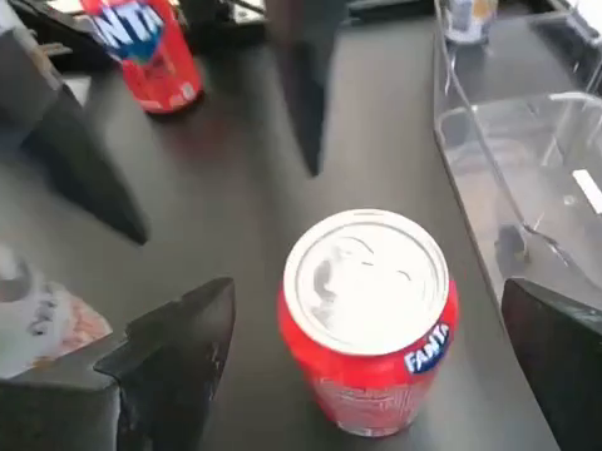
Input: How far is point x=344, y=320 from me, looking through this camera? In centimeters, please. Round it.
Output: 13
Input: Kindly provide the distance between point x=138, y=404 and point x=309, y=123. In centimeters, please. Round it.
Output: 10
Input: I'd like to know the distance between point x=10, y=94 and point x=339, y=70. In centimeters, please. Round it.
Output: 35
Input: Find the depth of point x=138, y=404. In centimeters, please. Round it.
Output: 6
